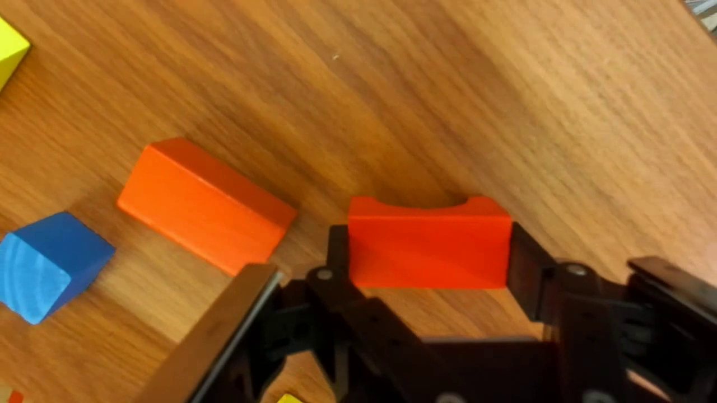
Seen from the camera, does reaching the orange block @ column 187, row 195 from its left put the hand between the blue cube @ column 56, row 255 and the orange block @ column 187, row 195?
yes
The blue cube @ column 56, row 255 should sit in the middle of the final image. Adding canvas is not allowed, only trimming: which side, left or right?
right
